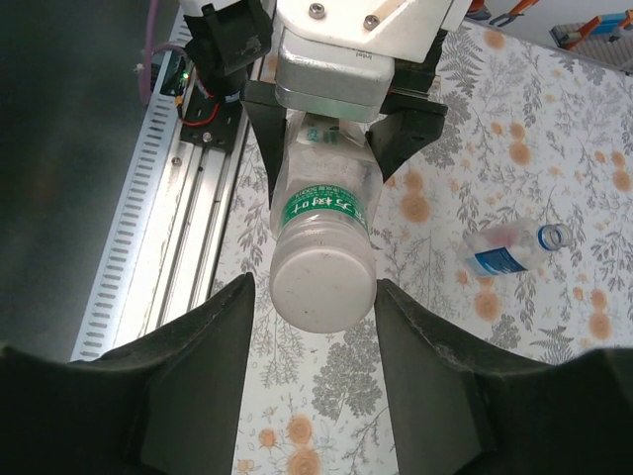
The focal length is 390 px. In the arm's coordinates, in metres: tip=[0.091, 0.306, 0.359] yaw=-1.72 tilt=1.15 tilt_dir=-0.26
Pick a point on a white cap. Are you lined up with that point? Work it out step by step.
White cap: pixel (322, 289)
Going straight down, the gripper lands at: (313, 285)
Gap right in the picture ≈ 0.001 m
Gap up in the picture ≈ -0.002 m
Picture right, in the arm's axes = (cos(yaw), sin(yaw)) = (cos(-1.72), sin(-1.72)) = (-0.149, -0.989)
Picture up, in the arm's axes = (-sin(yaw), cos(yaw)) = (0.989, -0.149)
Move = gap right × picture right + gap up × picture up = 0.001 × (-0.149, -0.989) + (-0.002) × (0.989, -0.149) = (-0.002, -0.001) m
Goal = tip + move = (0.091, 0.306) + (-0.002, -0.001) = (0.089, 0.305) m
Length of the move = √((-0.002)² + (-0.001)²) = 0.002 m
Lined up (within 0.02 m)? 0.002 < 0.02, so yes
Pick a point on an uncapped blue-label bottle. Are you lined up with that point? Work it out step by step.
Uncapped blue-label bottle: pixel (509, 252)
Going straight down, the gripper lands at: (313, 285)
Gap right in the picture ≈ 0.287 m
Gap up in the picture ≈ 0.081 m
Picture right, in the arm's axes = (cos(yaw), sin(yaw)) = (cos(-1.72), sin(-1.72)) = (-0.149, -0.989)
Picture up, in the arm's axes = (-sin(yaw), cos(yaw)) = (0.989, -0.149)
Move = gap right × picture right + gap up × picture up = 0.287 × (-0.149, -0.989) + 0.081 × (0.989, -0.149) = (0.037, -0.296) m
Goal = tip + move = (0.091, 0.306) + (0.037, -0.296) = (0.128, 0.010) m
Length of the move = √(0.037² + (-0.296)²) = 0.298 m
Lined up (within 0.02 m)? 0.298 ≥ 0.02, so no
